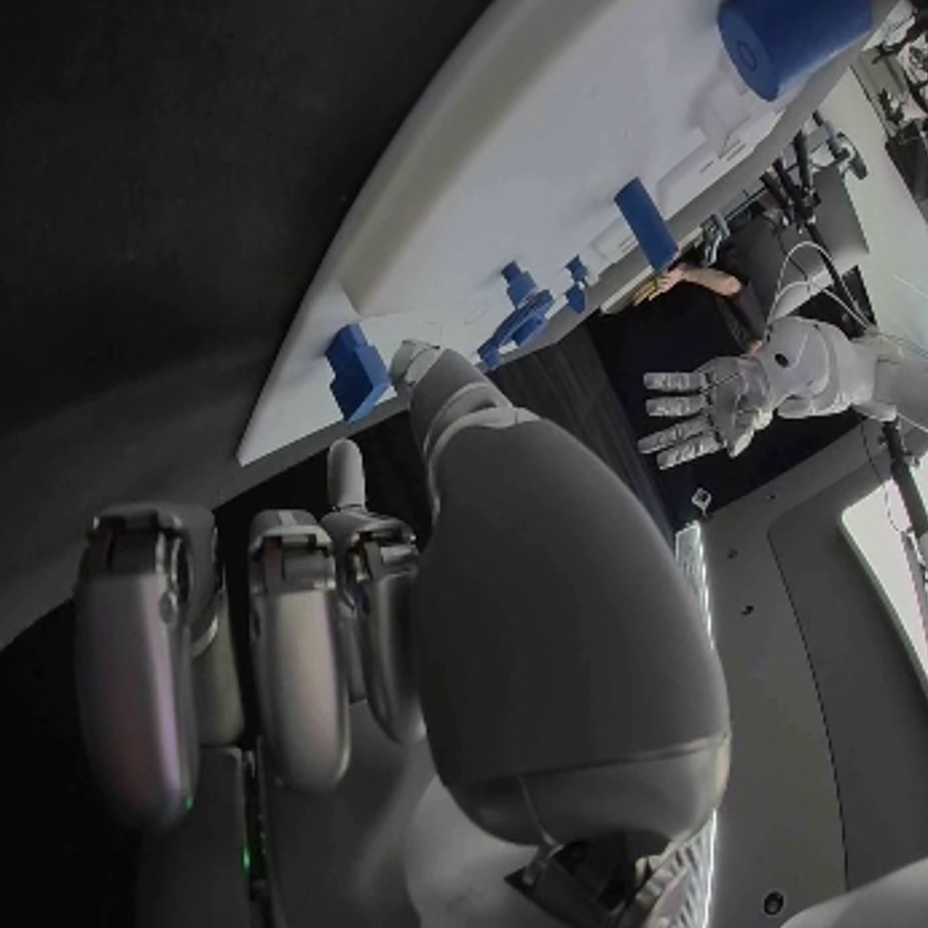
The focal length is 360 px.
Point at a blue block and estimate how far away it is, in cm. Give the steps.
Pixel: (358, 368)
Endpoints: (330, 383), (381, 358)
Size in the image = √((381 − 330)² + (383 − 358)²) = 57 px
Real size ≈ 2.2 cm
Depth = focal length × real size ÷ size in the image = 360 × 2.2 ÷ 57 = 13.9 cm
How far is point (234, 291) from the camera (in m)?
0.086
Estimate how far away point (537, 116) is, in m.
0.067
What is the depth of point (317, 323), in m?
0.117
